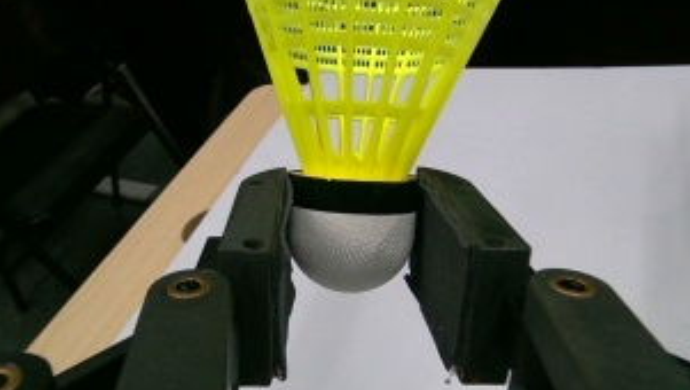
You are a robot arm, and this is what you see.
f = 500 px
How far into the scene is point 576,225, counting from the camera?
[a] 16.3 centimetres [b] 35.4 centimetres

[b]

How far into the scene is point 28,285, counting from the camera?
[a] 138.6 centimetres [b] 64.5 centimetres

[a]

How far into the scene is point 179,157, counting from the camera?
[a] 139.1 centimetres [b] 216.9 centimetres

[a]

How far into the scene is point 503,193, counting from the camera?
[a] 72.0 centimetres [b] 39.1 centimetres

[b]

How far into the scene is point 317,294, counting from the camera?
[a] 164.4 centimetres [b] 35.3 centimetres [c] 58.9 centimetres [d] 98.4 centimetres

[b]

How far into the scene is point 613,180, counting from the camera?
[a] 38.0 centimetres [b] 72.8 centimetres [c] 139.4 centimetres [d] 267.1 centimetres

[a]

